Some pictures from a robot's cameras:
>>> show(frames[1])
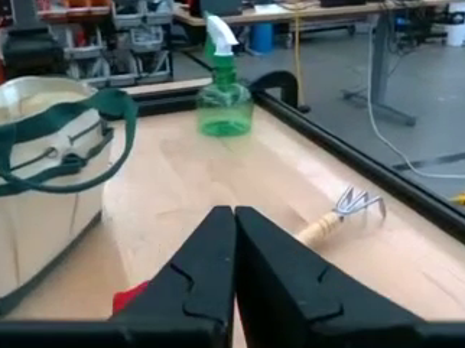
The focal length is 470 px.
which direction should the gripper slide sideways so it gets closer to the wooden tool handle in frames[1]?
right
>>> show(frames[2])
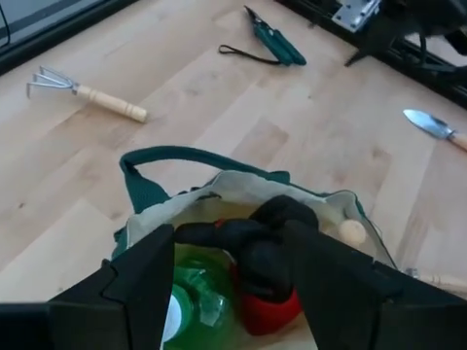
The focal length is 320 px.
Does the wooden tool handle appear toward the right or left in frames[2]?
left
